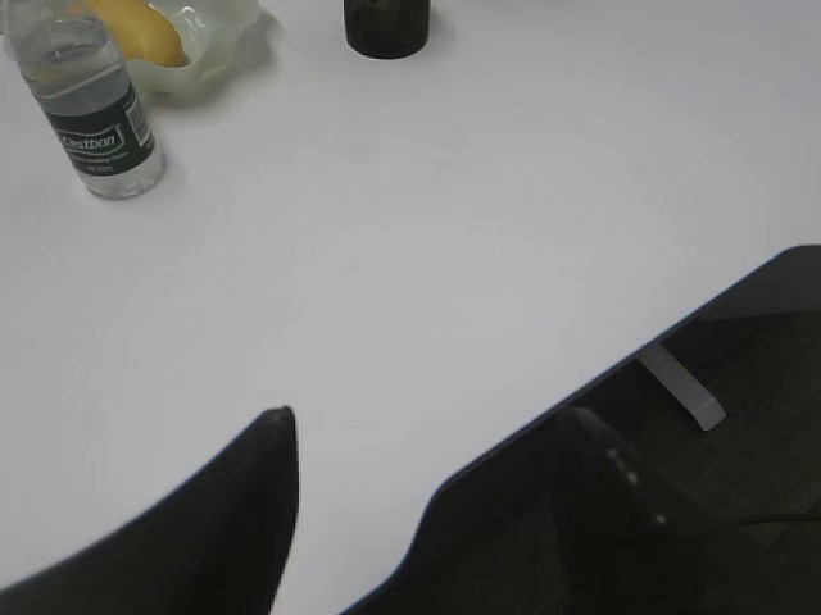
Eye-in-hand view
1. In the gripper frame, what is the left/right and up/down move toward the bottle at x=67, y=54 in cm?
21.0cm to the left, then 6.5cm up
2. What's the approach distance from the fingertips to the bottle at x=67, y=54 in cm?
roughly 30.2cm
